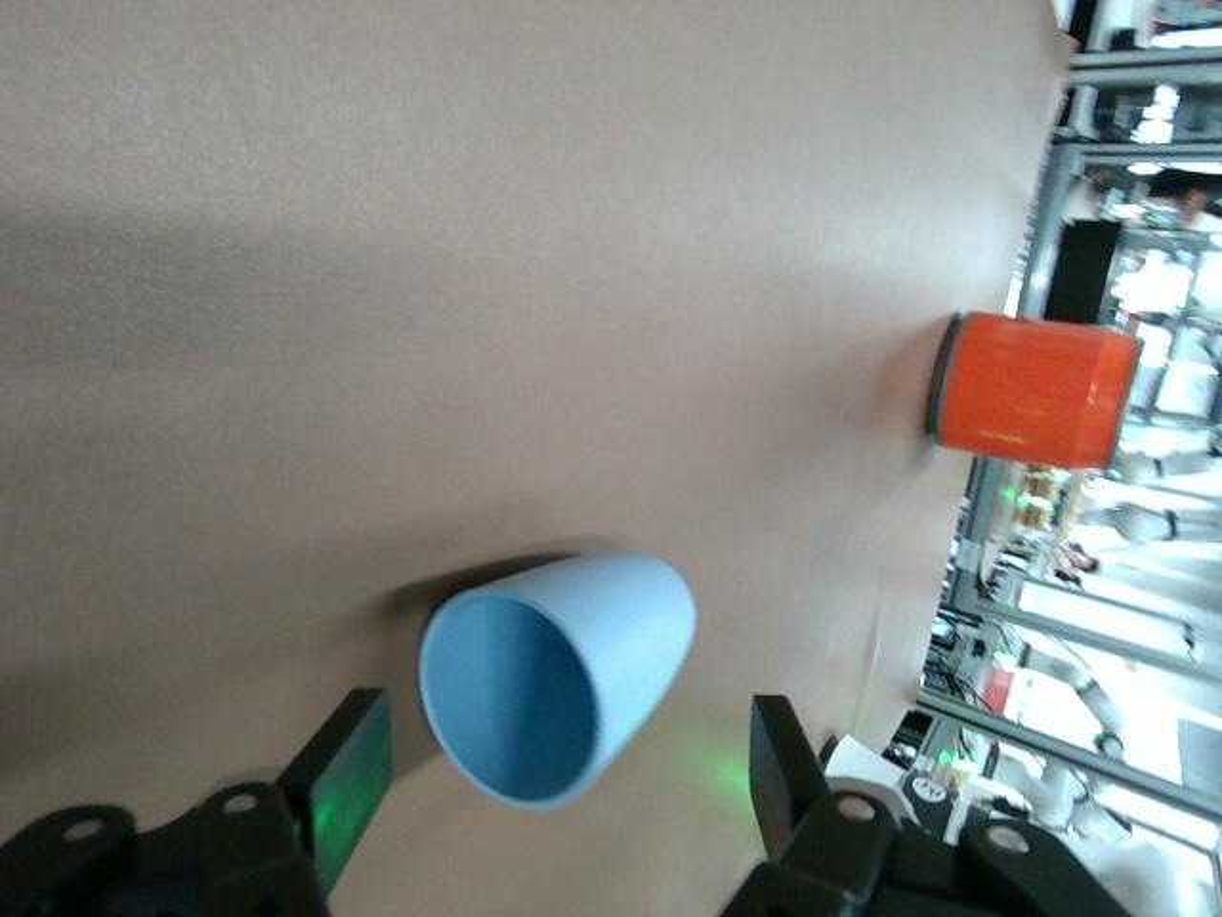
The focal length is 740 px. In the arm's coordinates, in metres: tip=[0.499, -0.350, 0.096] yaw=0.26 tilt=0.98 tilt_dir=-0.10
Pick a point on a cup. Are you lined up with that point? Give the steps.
Cup: pixel (556, 677)
Spot straight below the gripper: (297, 604)
Error right in the picture: about 0.087 m
Error up in the picture: about -0.073 m
Picture right, in the arm's axes = (cos(yaw), sin(yaw)) = (cos(0.26), sin(0.26)) = (0.966, 0.257)
Picture up, in the arm's axes = (-sin(yaw), cos(yaw)) = (-0.257, 0.966)
Move = error right * picture right + error up * picture up = 0.087 * (0.966, 0.257) + (-0.073) * (-0.257, 0.966) = (0.103, -0.048) m
New position = tip + move = (0.499, -0.350) + (0.103, -0.048) = (0.602, -0.398) m
Distance to move = sqrt(0.103^2 + (-0.048)^2) = 0.114 m
Lined up (within 0.02 m)? 0.114 >= 0.02, so no
